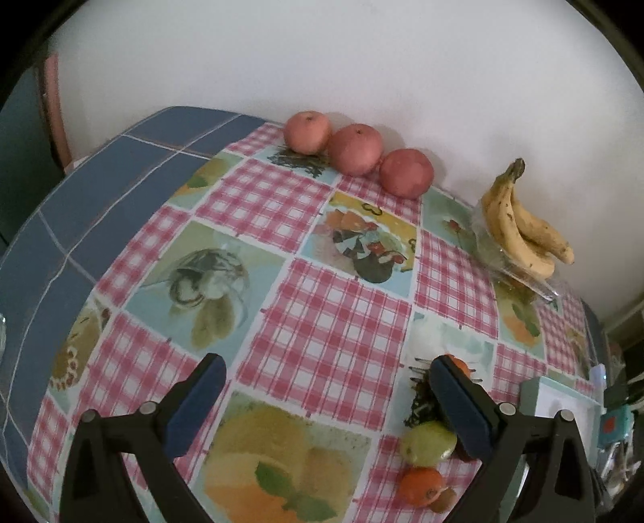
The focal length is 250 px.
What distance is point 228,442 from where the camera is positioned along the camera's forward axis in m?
0.138

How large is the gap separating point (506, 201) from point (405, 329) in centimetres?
20.5

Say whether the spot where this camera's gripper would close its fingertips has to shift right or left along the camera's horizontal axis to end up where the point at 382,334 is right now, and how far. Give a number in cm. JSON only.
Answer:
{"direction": "right", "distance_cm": 4.9}

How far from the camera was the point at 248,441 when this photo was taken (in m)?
0.143

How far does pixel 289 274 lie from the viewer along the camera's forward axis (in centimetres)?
21.8

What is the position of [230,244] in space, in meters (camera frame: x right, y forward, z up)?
(-0.090, 0.220, 0.036)

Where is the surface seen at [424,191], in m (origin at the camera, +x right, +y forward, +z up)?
(0.136, 0.308, 0.127)

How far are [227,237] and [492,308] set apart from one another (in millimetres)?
309

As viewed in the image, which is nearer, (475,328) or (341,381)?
(341,381)

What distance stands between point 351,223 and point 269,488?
0.855 ft

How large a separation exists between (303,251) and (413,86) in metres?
0.302

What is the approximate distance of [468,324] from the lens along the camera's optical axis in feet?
0.761

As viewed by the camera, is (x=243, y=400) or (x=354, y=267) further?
(x=354, y=267)

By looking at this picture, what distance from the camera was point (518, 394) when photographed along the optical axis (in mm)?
205

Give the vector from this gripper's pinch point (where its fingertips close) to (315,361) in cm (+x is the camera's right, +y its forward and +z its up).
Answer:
(-0.8, 5.5, -2.7)

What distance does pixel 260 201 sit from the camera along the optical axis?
25.2 cm

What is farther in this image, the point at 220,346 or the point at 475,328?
the point at 475,328

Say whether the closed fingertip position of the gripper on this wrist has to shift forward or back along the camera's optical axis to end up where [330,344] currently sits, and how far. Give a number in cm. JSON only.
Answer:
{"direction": "forward", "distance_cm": 6.5}

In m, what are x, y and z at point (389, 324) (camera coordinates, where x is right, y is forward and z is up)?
(0.057, 0.216, -0.037)

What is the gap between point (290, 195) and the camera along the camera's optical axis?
26.7cm

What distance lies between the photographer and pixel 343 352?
0.194 m

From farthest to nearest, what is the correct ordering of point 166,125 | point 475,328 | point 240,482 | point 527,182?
1. point 166,125
2. point 527,182
3. point 475,328
4. point 240,482

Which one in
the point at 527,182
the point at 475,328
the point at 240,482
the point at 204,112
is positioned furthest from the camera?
the point at 204,112

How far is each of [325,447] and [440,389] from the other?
0.110 metres

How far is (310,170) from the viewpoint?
0.308 meters

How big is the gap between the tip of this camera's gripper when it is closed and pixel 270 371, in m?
0.068

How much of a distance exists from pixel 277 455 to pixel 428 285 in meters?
0.213
